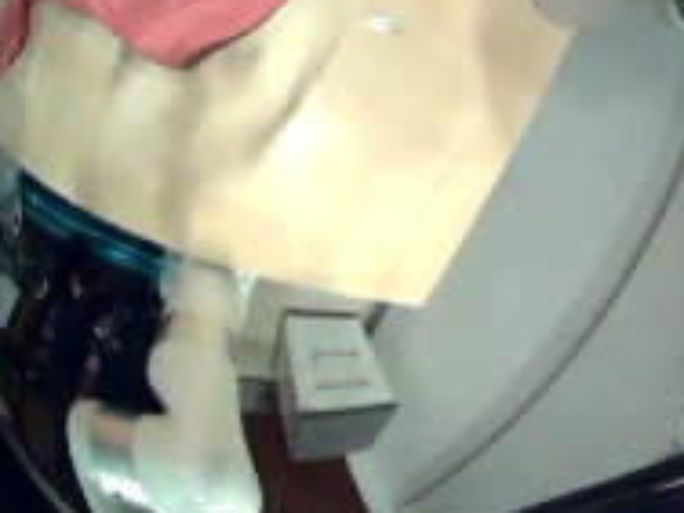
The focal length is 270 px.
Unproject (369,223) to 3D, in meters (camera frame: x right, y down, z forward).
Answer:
(0.036, -0.043, 0.370)

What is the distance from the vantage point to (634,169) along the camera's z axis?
0.407 meters

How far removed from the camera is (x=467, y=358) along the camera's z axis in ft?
2.901

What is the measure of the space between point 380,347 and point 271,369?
0.684 m

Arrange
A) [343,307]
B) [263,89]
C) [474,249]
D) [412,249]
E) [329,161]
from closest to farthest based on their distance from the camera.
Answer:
1. [263,89]
2. [329,161]
3. [412,249]
4. [474,249]
5. [343,307]

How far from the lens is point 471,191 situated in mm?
374

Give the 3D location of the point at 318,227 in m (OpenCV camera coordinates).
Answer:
(-0.031, -0.036, 0.359)

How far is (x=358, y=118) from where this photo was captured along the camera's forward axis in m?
0.289

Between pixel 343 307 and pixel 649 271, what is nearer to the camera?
pixel 649 271

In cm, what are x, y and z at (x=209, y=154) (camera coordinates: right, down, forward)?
(-15.1, -10.1, 28.5)

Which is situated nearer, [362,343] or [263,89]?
[263,89]

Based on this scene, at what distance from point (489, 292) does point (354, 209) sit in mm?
695

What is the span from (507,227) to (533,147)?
0.982ft

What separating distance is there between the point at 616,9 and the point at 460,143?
28.6 centimetres

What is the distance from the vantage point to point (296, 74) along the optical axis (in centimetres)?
25.2

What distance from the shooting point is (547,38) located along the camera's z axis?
9.50 inches

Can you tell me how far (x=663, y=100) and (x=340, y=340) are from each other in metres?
1.506

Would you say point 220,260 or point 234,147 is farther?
point 220,260

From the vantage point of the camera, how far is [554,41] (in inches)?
9.64

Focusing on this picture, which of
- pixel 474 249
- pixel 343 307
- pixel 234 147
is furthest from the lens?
pixel 343 307

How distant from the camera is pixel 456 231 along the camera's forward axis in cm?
41.0

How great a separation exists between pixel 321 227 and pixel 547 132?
829 mm

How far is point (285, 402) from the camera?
3.916ft
